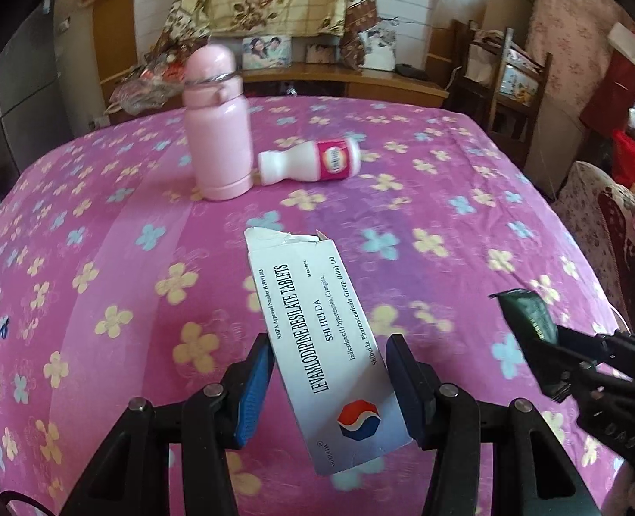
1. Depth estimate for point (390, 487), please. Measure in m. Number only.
0.110
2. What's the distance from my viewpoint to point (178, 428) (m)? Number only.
0.060
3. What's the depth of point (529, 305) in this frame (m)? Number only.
0.128
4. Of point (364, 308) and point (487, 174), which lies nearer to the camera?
point (364, 308)
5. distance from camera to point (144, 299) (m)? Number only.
0.190
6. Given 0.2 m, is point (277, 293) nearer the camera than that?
Yes.
